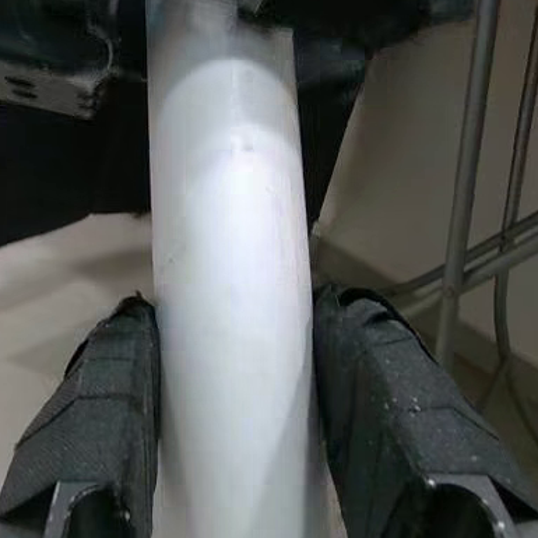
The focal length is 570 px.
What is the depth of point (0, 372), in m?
0.808
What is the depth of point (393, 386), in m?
0.068
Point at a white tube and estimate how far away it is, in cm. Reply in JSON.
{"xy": [243, 512], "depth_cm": 8.2}
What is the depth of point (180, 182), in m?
0.097
